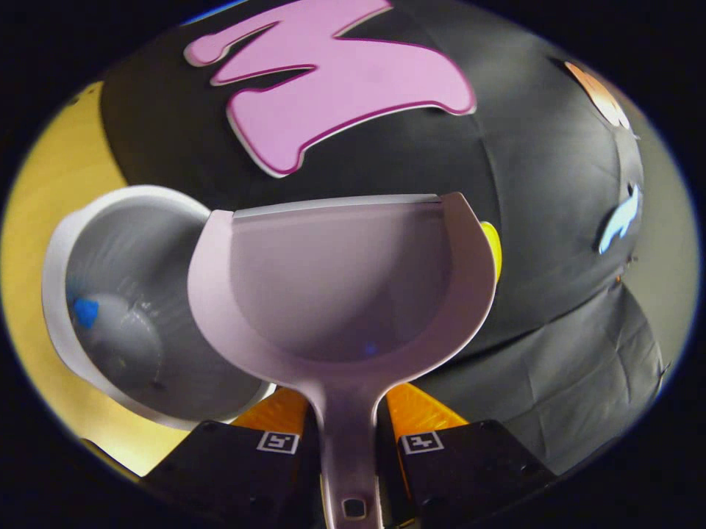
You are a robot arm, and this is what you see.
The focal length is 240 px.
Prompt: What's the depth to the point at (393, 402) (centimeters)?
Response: ~9.8cm

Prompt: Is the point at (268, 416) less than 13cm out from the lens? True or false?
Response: true

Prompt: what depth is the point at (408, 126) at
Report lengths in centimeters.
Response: ~25.6cm

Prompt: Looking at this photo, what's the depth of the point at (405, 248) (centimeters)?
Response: ~16.9cm

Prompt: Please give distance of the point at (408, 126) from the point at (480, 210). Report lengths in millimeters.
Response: ~188mm

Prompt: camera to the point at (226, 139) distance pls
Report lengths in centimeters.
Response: ~25.2cm

